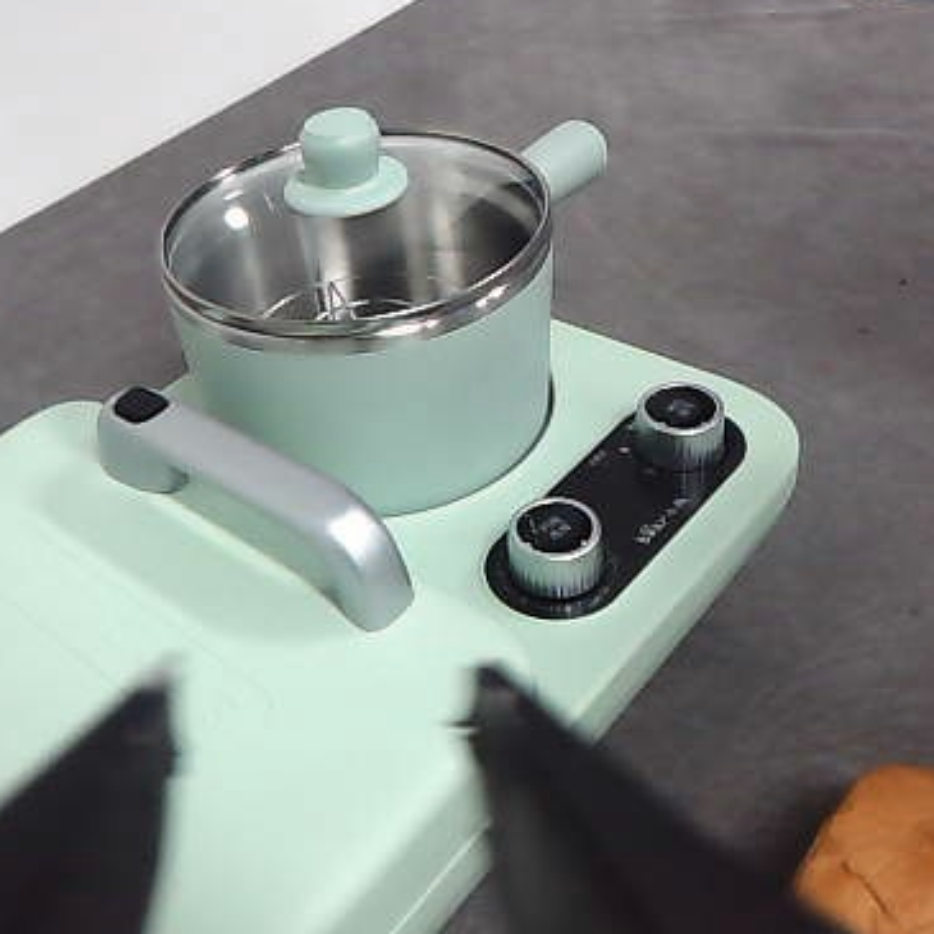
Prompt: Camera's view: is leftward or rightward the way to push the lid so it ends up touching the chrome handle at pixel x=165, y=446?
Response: leftward

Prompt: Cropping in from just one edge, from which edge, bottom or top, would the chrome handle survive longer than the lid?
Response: top

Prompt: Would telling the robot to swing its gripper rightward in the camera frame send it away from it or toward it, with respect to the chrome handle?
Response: away from it

